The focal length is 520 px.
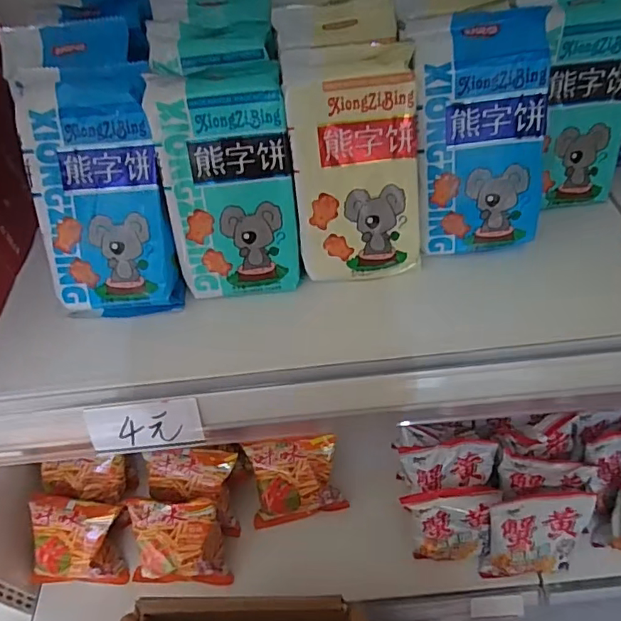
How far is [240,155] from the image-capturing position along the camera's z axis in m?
0.350

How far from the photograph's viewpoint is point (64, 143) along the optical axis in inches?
13.97

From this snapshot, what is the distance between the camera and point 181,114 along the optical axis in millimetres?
336

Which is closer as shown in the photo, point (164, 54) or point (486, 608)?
point (164, 54)

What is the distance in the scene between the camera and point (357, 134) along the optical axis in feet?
1.138

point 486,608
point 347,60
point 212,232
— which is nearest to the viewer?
point 347,60

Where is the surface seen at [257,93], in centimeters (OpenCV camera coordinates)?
(-3.4, -13.8, 33.4)

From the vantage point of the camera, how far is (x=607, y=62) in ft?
1.225

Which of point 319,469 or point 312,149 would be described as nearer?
point 312,149

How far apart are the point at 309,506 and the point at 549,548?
32.8 centimetres

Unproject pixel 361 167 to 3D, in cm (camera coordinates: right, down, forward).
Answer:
(3.4, -9.7, 35.4)

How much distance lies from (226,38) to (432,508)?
0.585 metres

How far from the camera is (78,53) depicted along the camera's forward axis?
1.213 ft

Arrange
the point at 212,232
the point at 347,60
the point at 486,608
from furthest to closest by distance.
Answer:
the point at 486,608 > the point at 212,232 > the point at 347,60

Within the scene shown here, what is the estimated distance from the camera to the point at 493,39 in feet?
1.108

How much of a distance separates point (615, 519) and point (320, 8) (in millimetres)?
719

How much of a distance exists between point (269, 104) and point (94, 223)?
0.146 m

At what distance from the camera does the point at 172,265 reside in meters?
0.378

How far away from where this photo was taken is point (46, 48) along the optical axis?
37.3cm

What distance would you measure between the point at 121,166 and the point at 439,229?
0.231 meters

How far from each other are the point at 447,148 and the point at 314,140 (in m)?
0.093

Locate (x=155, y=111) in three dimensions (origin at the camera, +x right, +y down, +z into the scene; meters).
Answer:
(-0.099, -0.127, 0.334)

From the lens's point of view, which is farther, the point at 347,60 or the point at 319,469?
the point at 319,469
